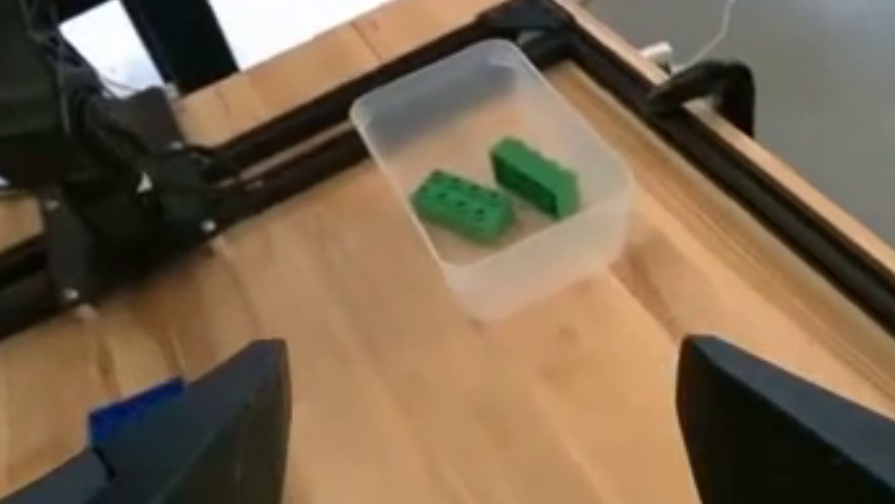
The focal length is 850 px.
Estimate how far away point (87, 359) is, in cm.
58.6
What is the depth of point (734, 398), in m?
0.09
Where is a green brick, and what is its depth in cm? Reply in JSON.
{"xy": [463, 207], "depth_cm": 57.7}
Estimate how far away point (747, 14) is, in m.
2.10
